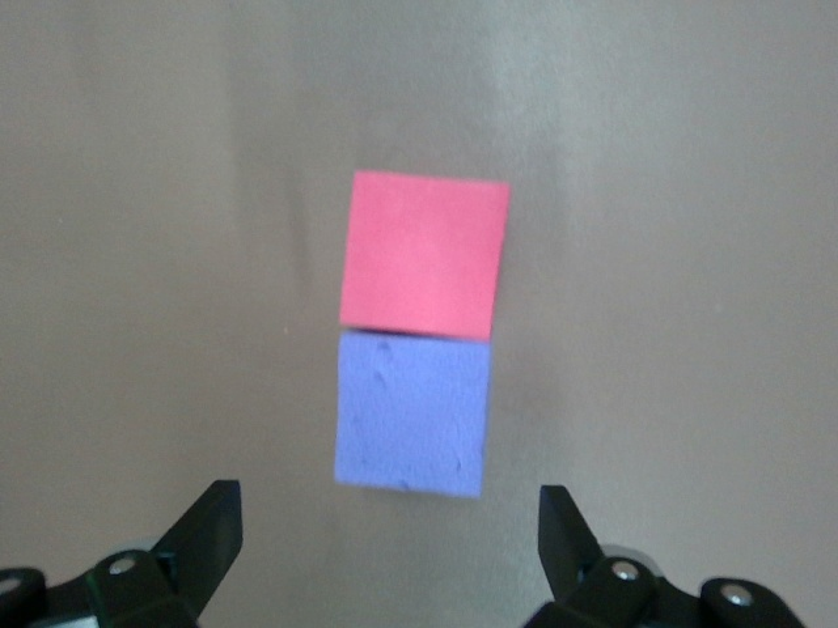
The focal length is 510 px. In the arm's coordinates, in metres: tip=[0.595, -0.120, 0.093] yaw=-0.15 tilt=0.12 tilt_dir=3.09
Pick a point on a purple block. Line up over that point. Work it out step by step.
Purple block: at (411, 414)
Going straight down, the gripper lands at: (408, 467)
Error right in the picture ≈ 0.002 m
Error up in the picture ≈ 0.023 m
Picture right, in the arm's axes = (cos(yaw), sin(yaw)) = (cos(-0.15), sin(-0.15)) = (0.989, -0.149)
Picture up, in the arm's axes = (-sin(yaw), cos(yaw)) = (0.149, 0.989)
Move = error right * picture right + error up * picture up = 0.002 * (0.989, -0.149) + 0.023 * (0.149, 0.989) = (0.005, 0.022) m
New position = tip + move = (0.595, -0.120) + (0.005, 0.022) = (0.600, -0.098) m
Length of the move = sqrt(0.005^2 + 0.022^2) = 0.023 m
Lined up before the move (within 0.02 m)? 0.023 >= 0.02, so no
